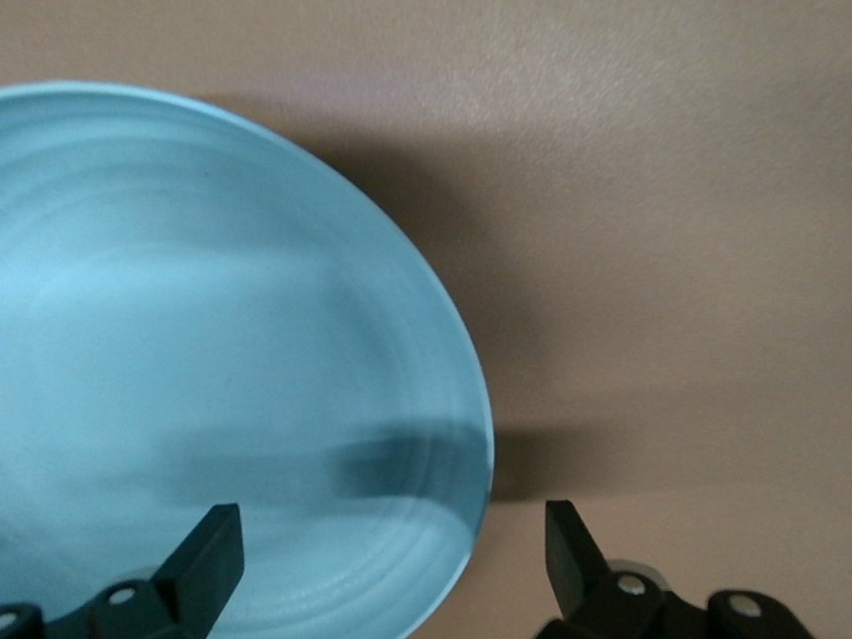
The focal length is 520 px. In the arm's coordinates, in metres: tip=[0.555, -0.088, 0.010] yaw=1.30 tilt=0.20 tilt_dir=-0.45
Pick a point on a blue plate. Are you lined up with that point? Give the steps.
Blue plate: pixel (226, 332)
Going straight down, the gripper lands at: (398, 490)
Gap right in the image ≈ -0.052 m
Gap up in the image ≈ 0.055 m
Image right, in the arm's axes = (cos(yaw), sin(yaw)) = (cos(1.30), sin(1.30)) = (0.267, 0.964)
Image up, in the arm's axes = (-sin(yaw), cos(yaw)) = (-0.964, 0.267)
Move = gap right × image right + gap up × image up = -0.052 × (0.267, 0.964) + 0.055 × (-0.964, 0.267) = (-0.067, -0.035) m
New position = tip + move = (0.555, -0.088) + (-0.067, -0.035) = (0.488, -0.123) m
Length of the move = √((-0.067)² + (-0.035)²) = 0.076 m
Lined up (within 0.02 m)? 0.076 ≥ 0.02, so no
